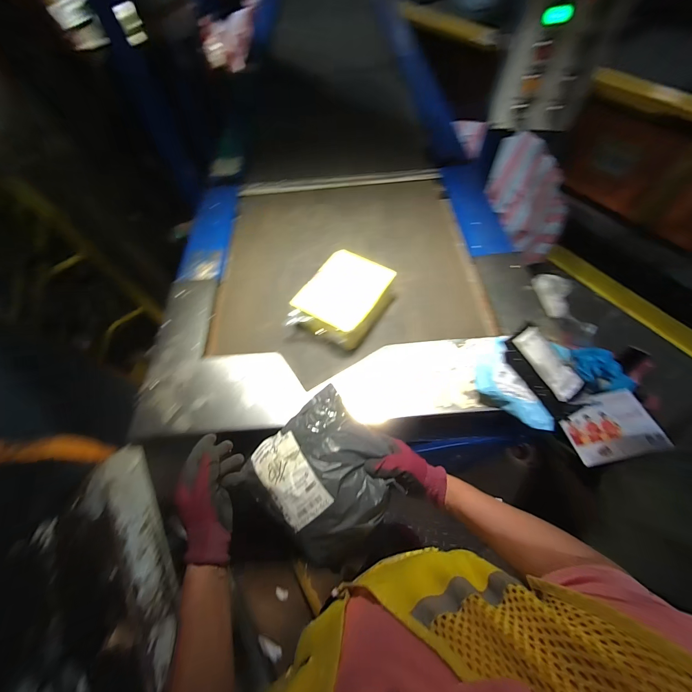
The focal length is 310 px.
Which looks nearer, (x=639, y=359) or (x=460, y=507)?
(x=460, y=507)

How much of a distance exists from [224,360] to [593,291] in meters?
1.942

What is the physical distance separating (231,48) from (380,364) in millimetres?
2420

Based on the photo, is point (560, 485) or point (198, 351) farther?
point (560, 485)

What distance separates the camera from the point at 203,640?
359mm

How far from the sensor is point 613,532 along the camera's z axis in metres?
1.001

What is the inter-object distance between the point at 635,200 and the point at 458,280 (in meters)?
1.478

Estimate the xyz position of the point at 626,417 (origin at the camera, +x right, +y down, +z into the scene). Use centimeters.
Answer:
(100.9, 25.9, 112.5)

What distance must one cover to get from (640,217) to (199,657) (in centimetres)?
219.8

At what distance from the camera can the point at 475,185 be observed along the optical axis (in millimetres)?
930

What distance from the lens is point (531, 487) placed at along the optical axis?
1255mm

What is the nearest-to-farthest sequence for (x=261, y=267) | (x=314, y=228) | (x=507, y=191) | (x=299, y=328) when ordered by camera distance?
(x=299, y=328) → (x=261, y=267) → (x=314, y=228) → (x=507, y=191)

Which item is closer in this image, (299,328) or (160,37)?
(299,328)

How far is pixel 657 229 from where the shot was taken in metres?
1.465

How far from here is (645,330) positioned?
1524 millimetres

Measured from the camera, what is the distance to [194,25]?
1775 mm

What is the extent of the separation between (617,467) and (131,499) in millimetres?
1434

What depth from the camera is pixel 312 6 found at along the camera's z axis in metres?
1.740

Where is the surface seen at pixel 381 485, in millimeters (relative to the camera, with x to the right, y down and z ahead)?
(49, 195, 439)

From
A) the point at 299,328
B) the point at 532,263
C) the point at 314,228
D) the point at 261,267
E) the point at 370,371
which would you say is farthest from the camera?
the point at 532,263

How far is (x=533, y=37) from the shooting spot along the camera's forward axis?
538 millimetres

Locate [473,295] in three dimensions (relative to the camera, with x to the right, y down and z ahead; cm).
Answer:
(29.6, -11.8, 72.5)

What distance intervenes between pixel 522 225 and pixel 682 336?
100.4 cm
